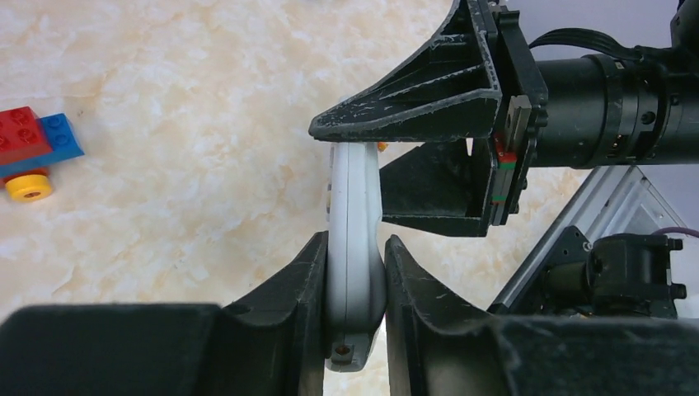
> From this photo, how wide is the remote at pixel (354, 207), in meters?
0.018
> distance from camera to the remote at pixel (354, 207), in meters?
0.132
